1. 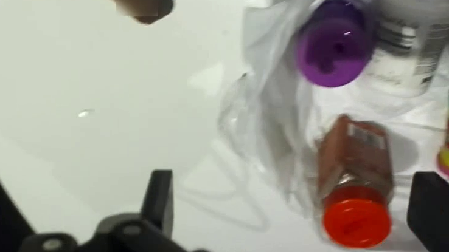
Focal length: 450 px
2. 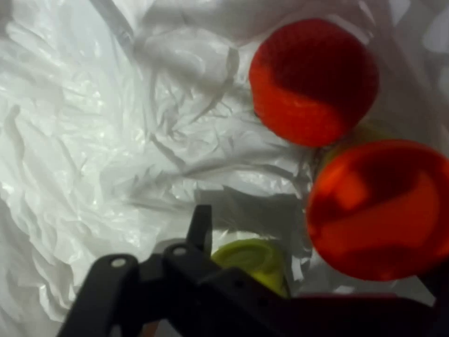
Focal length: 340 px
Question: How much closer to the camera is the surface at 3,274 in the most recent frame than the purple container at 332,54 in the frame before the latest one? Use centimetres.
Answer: 10.8

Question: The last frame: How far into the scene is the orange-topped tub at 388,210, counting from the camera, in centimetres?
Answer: 11.2

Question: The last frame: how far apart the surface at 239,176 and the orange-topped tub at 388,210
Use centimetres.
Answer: 6.9

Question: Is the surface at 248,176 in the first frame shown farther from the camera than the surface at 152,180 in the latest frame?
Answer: yes

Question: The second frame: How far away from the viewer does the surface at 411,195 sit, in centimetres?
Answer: 10.8

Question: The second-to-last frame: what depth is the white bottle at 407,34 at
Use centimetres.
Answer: 28.7

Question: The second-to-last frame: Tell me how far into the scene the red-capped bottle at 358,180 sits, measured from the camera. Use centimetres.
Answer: 30.6

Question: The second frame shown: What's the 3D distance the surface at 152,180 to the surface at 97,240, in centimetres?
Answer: 5.1

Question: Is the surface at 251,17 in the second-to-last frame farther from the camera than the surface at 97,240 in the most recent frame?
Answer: yes

